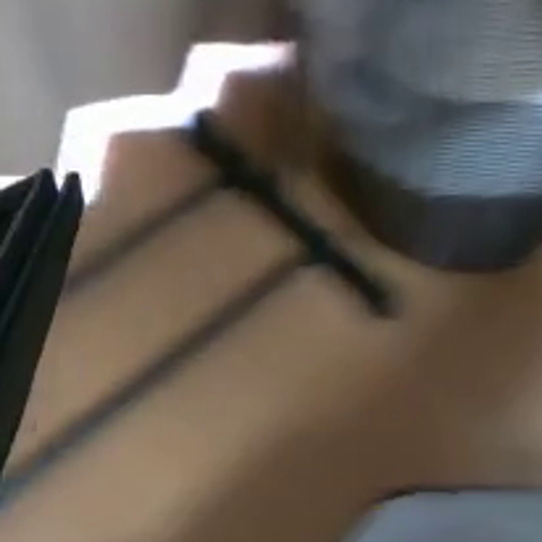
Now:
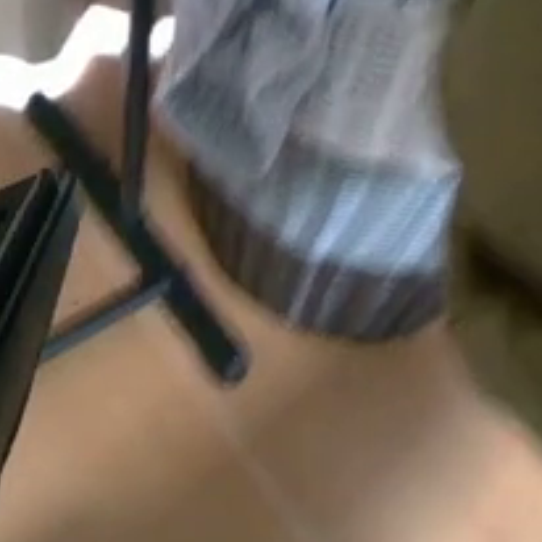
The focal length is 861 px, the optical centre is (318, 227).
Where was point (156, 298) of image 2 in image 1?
[319, 263]
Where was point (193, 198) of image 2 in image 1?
[327, 176]
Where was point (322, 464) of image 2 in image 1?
[474, 371]
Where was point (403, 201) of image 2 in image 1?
[511, 132]
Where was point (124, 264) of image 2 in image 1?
[279, 241]
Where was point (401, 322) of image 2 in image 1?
[519, 243]
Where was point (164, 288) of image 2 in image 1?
[315, 254]
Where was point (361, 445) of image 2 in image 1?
[503, 352]
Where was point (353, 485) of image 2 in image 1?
[503, 384]
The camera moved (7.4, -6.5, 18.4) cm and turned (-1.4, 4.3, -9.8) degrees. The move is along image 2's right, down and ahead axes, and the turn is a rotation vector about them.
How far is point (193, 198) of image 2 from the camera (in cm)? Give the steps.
Same point in image 1: (327, 176)
Lens distortion: small
Without the rotation = (327, 176) rotated by (1.4, -4.3, 9.8) degrees = (273, 152)
Disparity in x = 273 - 193 = 80 px
Pixels from centre = 273 - 318 = -45 px
Depth = (focal length * move right - pixels from centre * move ahead) / disparity = (861 * 7.4 - (-45) * 18.4) / 80 = (6371.4 - (-828)) / 80 = 7199.4 / 80 = 90.0 cm
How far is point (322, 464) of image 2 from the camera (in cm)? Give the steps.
Same point in image 1: (474, 371)
Lens distortion: small
Without the rotation = (474, 371) rotated by (1.4, -4.3, 9.8) degrees = (383, 367)
Disparity in y = 367 - 464 = -97 px
Pixels from centre = 367 - 227 = 140 px
Depth = (focal length * move down - pixels from centre * move ahead) / disparity = (861 * (-6.5) - 140 * 18.4) / (-97) = (-5596.5 - 2576) / (-97) = -8172.5 / (-97) = 84.3 cm
